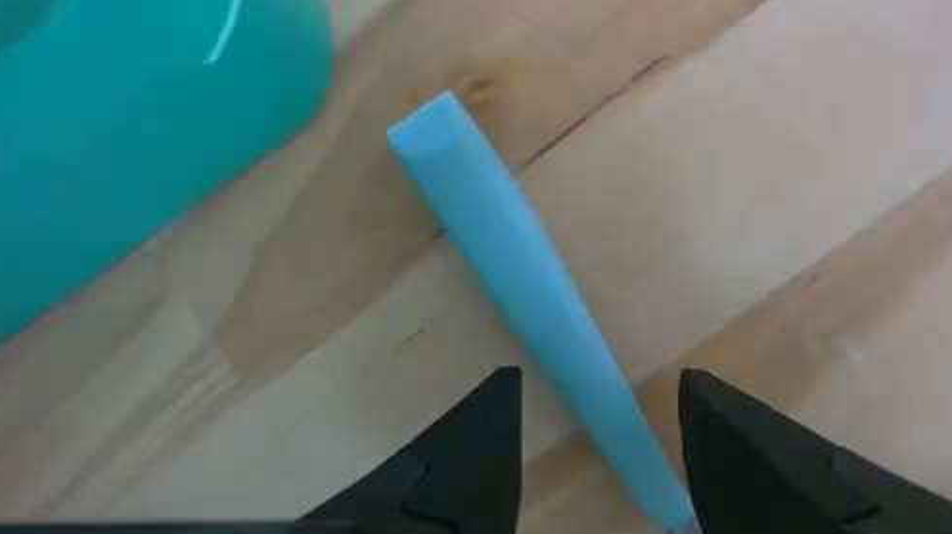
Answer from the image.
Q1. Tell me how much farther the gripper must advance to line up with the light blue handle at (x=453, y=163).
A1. 0.4 in

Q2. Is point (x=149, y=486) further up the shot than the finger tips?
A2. No

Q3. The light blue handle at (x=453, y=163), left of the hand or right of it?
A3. Left

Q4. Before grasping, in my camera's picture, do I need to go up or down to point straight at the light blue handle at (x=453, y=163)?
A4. Up

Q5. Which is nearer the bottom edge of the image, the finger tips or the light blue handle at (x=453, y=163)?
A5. The finger tips

